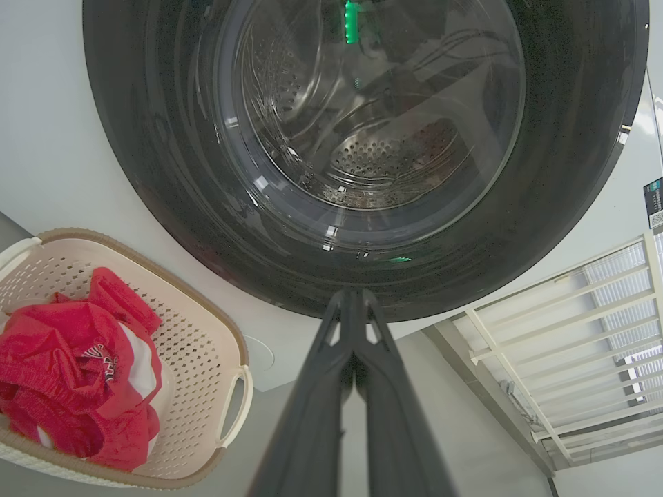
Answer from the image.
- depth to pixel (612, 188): 14.0 inches
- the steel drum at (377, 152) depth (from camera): 15.9 inches
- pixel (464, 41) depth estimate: 12.4 inches
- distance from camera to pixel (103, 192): 17.0 inches
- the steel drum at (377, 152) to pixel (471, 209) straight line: 5.1 inches
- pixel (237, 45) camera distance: 13.8 inches
